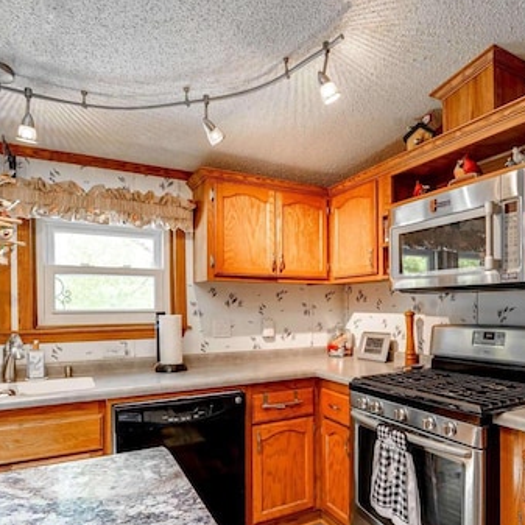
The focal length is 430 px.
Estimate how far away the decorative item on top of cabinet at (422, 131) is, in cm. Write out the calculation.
Endpoints: (402, 140), (435, 122)
Physical size ≈ 19.6 cm
Apparent size = √((435 − 402)² + (140 − 122)²) = 38 px
Distance from the camera = focal length × physical size ÷ apparent size = 430 × 19.6 ÷ 38 = 221.8 cm
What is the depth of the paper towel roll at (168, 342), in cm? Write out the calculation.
Endpoints: (169, 313), (170, 365)
Physical size ≈ 31.5 cm
Apparent size = √((170 − 169)² + (365 − 313)²) = 52 px
Distance from the camera = focal length × physical size ÷ apparent size = 430 × 31.5 ÷ 52 = 260.5 cm
